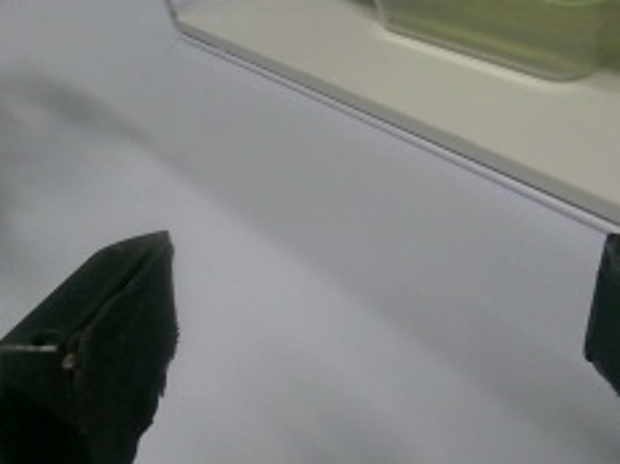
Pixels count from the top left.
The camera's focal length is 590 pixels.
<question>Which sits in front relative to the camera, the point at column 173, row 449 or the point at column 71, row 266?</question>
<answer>Weighing the point at column 173, row 449 against the point at column 71, row 266 for camera distance, the nearer is the point at column 173, row 449.</answer>
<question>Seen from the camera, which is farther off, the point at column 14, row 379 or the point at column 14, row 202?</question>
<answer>Between the point at column 14, row 379 and the point at column 14, row 202, the more distant from the lens is the point at column 14, row 202.</answer>
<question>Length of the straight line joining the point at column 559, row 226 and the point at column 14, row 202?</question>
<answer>The distance separating the point at column 559, row 226 and the point at column 14, row 202 is roughly 10.4 inches.</answer>
